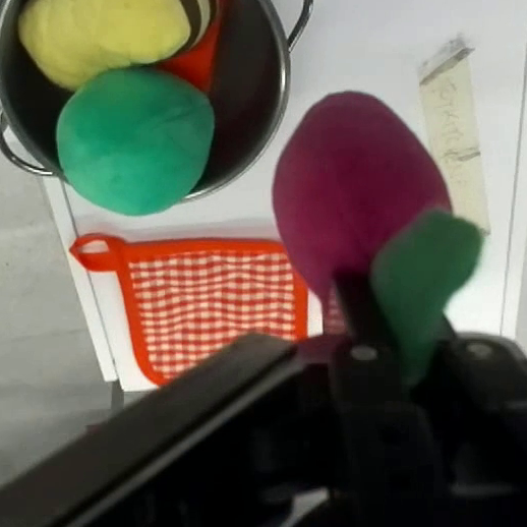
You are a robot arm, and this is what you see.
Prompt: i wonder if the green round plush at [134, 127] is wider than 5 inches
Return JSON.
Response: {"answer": false}

